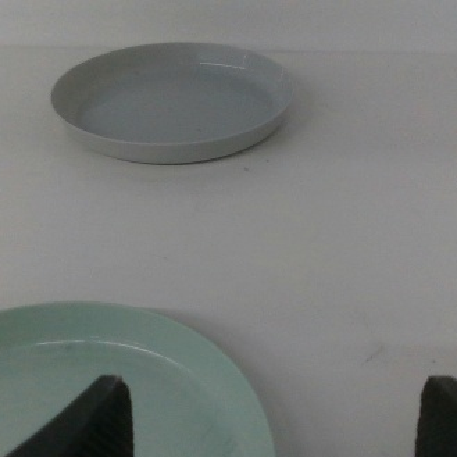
(1) If I flick the green bowl at (9, 403) sideways toward whichever left-or-right border of the image is farthest, does it go left or right?
[A] right
[B] left
Solution: [A] right
(2) Is the green bowl at (9, 403) farther from the left or right edge of the photo?
[A] left
[B] right
Solution: [B] right
